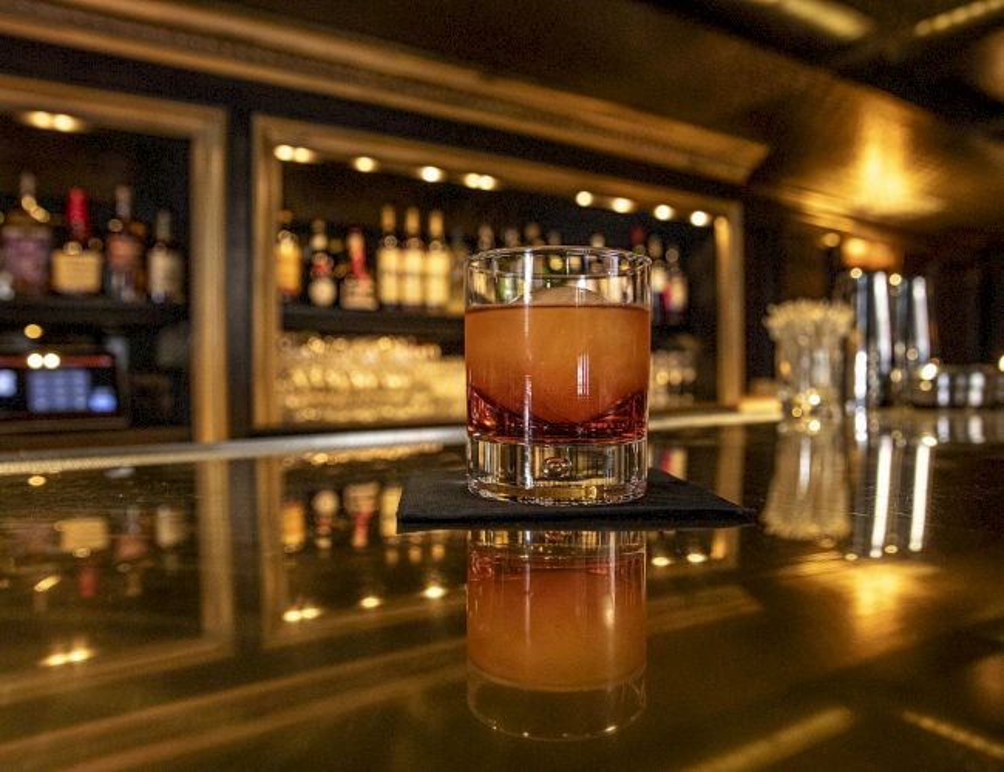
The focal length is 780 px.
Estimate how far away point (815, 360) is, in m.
1.284
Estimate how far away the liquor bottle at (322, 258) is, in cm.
225.4
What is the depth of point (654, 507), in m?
0.365
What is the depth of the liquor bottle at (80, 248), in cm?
186.5
